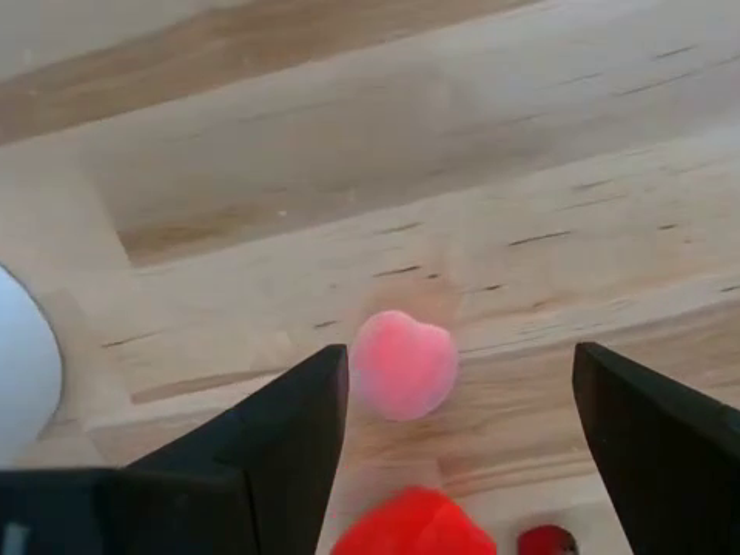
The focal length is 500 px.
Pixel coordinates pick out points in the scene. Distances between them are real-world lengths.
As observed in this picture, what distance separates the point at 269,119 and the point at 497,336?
3.89 inches

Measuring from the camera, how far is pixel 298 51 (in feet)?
0.453

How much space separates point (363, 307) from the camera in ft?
0.543

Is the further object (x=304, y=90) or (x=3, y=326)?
(x=3, y=326)

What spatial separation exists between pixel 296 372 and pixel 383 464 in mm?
117

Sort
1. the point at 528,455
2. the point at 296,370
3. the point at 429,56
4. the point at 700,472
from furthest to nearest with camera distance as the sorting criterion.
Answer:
the point at 528,455 > the point at 429,56 > the point at 296,370 > the point at 700,472

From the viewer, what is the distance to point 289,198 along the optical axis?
15.3 cm

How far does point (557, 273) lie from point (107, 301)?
14.7 centimetres

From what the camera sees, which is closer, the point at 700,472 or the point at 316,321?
the point at 700,472

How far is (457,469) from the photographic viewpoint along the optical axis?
190 mm

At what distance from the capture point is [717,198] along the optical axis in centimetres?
14.5

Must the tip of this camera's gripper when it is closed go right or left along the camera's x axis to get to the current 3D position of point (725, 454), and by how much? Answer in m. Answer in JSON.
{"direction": "right", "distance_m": 0.022}

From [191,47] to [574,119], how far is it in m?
0.108

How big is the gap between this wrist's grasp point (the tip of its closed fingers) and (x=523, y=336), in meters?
0.066

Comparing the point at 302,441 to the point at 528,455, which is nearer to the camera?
the point at 302,441

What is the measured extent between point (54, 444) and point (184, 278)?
90 millimetres

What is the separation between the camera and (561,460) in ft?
0.609

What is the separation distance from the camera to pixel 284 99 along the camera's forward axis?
0.470 ft

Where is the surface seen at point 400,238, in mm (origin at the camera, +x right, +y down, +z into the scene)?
(10, -12, 157)

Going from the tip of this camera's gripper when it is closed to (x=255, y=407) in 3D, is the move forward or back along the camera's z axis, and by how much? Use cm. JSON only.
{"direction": "back", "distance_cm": 3.1}

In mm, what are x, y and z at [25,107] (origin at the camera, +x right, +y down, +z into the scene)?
(-95, -47, 149)

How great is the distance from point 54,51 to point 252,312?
90 millimetres

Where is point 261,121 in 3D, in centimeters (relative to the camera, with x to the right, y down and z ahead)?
(-3.0, -4.4, 14.6)

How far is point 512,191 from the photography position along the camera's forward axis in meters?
0.149

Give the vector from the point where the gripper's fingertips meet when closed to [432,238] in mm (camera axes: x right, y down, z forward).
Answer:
(-1, -31, 48)

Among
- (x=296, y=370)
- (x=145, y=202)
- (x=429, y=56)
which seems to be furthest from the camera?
(x=145, y=202)

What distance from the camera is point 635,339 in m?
0.164
